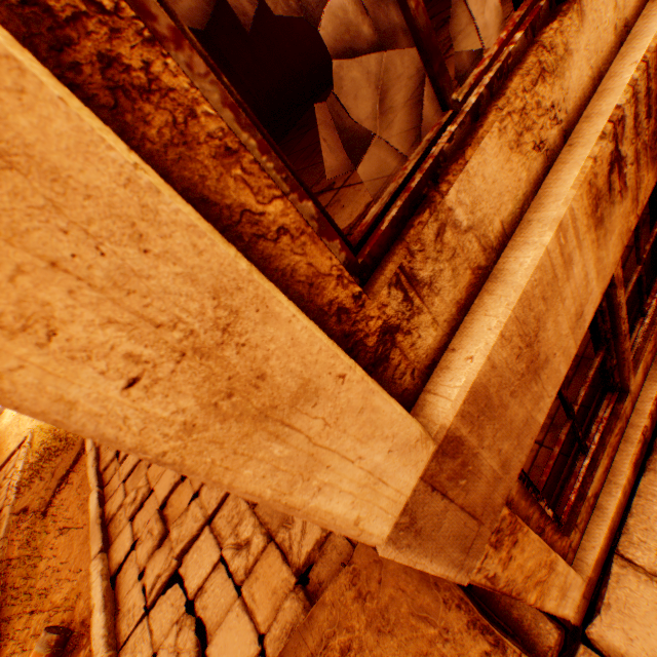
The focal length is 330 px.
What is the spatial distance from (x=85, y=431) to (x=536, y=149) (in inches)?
60.3

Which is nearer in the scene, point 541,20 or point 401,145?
point 541,20

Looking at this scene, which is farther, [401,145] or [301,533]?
[301,533]

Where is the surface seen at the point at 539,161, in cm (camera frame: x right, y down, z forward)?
(78, -62, 122)

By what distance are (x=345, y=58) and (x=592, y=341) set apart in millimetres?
7600

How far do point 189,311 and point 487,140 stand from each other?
3.38 ft

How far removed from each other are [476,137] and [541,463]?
137 inches

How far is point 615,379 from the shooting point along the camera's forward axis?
9.05 feet

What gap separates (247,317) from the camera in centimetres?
52

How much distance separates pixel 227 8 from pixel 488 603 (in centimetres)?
1104

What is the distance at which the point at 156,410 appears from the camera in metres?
0.47

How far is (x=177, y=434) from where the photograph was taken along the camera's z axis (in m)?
0.49

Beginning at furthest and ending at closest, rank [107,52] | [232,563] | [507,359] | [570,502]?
[232,563], [570,502], [507,359], [107,52]

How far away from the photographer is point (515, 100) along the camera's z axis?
106 cm

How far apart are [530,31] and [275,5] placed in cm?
946

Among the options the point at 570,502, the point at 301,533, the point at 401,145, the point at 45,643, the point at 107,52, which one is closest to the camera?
the point at 107,52

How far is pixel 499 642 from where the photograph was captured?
2.75 metres

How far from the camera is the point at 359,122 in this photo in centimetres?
350

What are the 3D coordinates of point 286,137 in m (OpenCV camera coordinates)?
(-0.72, -3.31, 5.67)

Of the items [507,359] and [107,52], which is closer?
[107,52]

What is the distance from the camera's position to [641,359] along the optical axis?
297 centimetres

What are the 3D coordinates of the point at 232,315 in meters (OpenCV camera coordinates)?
(-0.15, -0.02, 0.51)

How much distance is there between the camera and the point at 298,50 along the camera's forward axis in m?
8.20
